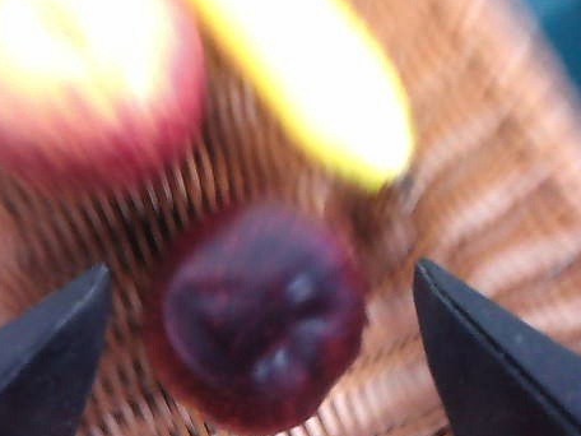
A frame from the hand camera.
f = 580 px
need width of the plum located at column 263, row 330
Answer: 5.2 centimeters
